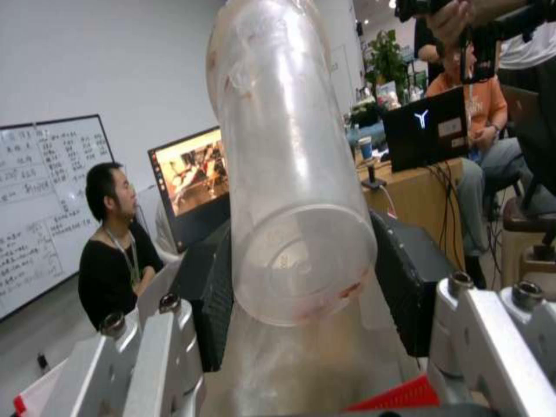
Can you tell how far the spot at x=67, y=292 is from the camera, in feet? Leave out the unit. 7.4
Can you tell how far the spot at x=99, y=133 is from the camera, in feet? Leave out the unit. 8.2
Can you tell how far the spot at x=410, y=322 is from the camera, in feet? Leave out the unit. 0.3
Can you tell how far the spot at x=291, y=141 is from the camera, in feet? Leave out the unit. 0.3
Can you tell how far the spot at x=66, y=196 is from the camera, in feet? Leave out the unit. 7.1
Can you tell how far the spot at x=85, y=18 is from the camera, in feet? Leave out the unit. 8.5
